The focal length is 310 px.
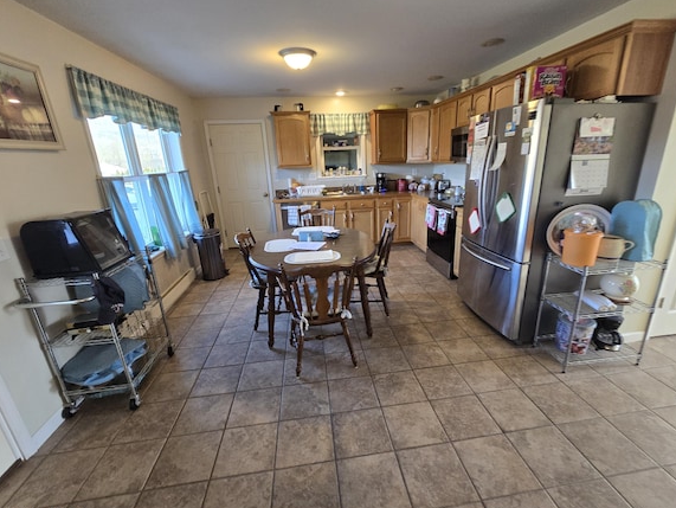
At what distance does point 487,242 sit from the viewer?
8.29ft

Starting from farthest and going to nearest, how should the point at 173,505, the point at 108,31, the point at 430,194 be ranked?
the point at 430,194
the point at 108,31
the point at 173,505

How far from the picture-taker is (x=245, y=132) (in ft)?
16.7

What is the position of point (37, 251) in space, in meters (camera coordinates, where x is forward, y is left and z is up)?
(1.74, 1.59, 0.01)

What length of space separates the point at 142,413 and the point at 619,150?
3.39 m

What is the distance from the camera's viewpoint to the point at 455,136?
3960mm

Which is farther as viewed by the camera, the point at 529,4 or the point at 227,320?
the point at 227,320

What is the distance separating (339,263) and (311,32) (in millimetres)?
1822

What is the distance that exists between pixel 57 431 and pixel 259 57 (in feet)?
10.5

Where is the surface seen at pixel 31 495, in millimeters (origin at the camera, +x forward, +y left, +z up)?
(1483, 1395, -1105)

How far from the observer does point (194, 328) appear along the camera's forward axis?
289 centimetres

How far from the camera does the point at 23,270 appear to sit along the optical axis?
176cm

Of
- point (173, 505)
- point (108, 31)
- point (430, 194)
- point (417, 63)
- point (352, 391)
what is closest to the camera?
point (173, 505)

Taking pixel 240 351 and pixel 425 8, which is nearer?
pixel 425 8

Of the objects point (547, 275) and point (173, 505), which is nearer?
point (173, 505)

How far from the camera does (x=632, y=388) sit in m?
1.86

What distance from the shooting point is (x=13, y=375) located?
5.41 feet

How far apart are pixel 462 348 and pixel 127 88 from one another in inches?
145

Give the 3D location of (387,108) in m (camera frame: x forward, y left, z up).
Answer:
(4.98, -0.80, 2.29)

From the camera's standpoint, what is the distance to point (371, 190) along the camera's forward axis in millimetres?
5371

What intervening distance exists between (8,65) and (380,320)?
2906 mm

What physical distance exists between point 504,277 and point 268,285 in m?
1.82

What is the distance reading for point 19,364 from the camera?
1688 mm
